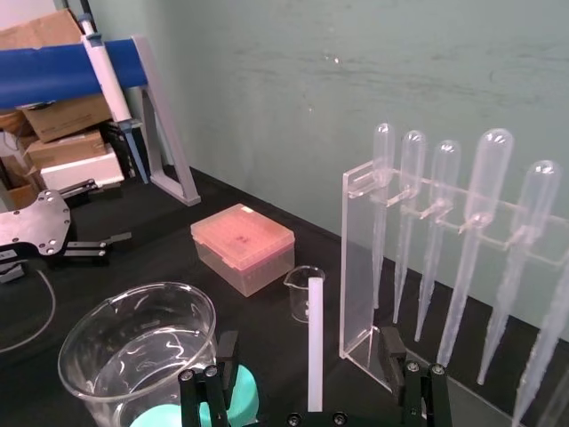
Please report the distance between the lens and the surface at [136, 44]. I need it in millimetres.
530 mm
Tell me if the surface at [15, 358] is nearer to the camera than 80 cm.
yes
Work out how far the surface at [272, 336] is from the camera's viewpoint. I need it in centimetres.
36.0 cm
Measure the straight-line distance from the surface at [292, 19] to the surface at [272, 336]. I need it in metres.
0.676 m
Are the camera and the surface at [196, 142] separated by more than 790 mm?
yes
